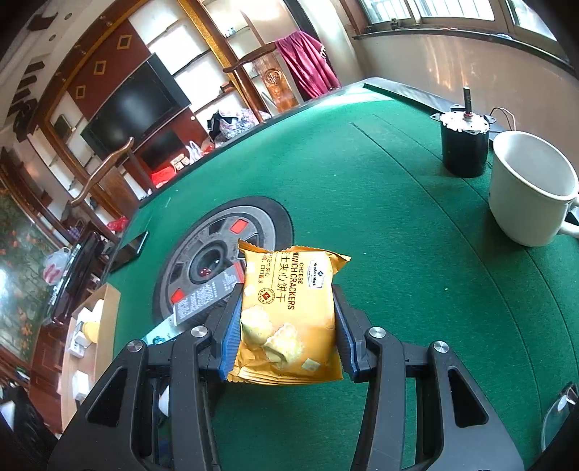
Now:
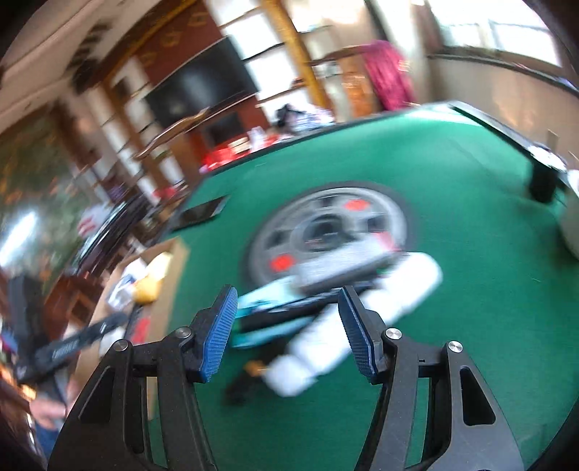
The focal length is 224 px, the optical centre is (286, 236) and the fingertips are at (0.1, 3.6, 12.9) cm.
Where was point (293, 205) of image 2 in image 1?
[191, 235]
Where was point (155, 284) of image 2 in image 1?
[95, 330]
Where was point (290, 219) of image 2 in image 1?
[187, 251]
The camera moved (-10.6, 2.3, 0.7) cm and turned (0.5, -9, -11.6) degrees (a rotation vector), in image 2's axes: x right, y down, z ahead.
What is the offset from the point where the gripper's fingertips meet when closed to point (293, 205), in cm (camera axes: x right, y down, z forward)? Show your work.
In image 1: (191, 235)
Lens distortion: too large to triangulate
Depth: about 34.6 cm
Right of the camera = (x - centre x) * depth / focal length = (293 - 286) * 34.6 / 224 = 1.1 cm
Down from the camera = (y - centre y) * depth / focal length = (205 - 236) * 34.6 / 224 = -4.8 cm
From the fingertips = (right, down, depth) - fingertips = (1.1, -4.8, 34.6) - (0.1, 3.6, 12.9) = (1.0, -8.4, 21.7) cm
Between the fingers? no
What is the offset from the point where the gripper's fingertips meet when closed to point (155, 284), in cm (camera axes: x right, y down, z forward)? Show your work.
In image 1: (95, 330)
Lens distortion: too large to triangulate
Depth: about 29.4 cm
Right of the camera: about -20.0 cm
Down from the camera: about 7.3 cm
From the fingertips = (right, down, depth) - fingertips = (-20.0, 7.3, 29.4) - (0.1, 3.6, 12.9) = (-20.1, 3.7, 16.5) cm
Between the fingers? no
